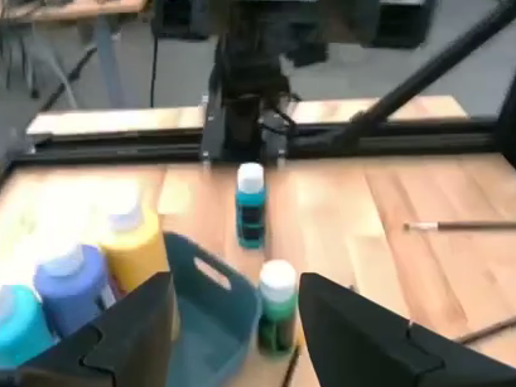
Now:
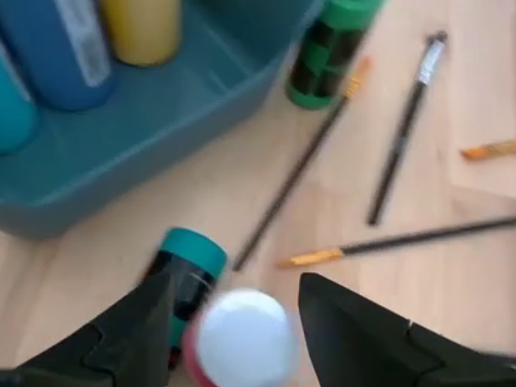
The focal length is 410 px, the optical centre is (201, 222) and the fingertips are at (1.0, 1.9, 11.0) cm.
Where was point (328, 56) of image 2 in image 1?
[275, 330]
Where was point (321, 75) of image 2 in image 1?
[275, 340]
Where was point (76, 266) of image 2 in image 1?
out of view
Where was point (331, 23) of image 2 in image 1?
[270, 316]
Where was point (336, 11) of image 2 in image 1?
[271, 311]
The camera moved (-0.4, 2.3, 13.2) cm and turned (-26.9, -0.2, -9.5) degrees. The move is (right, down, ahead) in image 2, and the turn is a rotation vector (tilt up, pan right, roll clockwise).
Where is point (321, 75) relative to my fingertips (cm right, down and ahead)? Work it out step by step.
In image 1: (275, 340)
Lens distortion: small
Without the rotation = (275, 340) rotated by (26.9, 0.2, 9.5) degrees = (270, 155)
Disparity in y = 155 − 75 = 80 px
Pixels from centre = 155 − 222 = -67 px
Depth = (focal length × move down − pixels from centre × move ahead) ÷ disparity = (410 × 2.3 − (-67) × 13.2) ÷ 80 = (943 − (-884.4)) ÷ 80 = 1827.4 ÷ 80 = 22.8 cm
Right of the camera = (x − centre x) × depth ÷ focal length = (321 − 201) × 22.8 ÷ 410 = 6.7 cm
Down from the camera = (y − centre y) × depth ÷ focal length = (75 − 222) × 22.8 ÷ 410 = -8.2 cm
Offset = (right, down, depth) − fingertips = (6.7, -8.2, 22.8) − (1.0, 1.9, 11.0) = (5.7, -10.1, 11.8) cm
Between the fingers? no
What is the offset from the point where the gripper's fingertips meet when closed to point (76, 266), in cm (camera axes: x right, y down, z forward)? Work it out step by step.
In image 1: out of view, so can't triangulate
Estimated depth ≈ 21.2 cm
Right of the camera = (x − centre x) × depth ÷ focal length = (76 − 201) × 21.2 ÷ 410 = -6.5 cm
Down from the camera = (y − centre y) × depth ÷ focal length = (266 − 222) × 21.2 ÷ 410 = 2.3 cm
Offset = (right, down, depth) − fingertips = (-6.5, 2.3, 21.2) − (1.0, 1.9, 11.0) = (-7.5, 0.4, 10.2) cm
Between the fingers? no
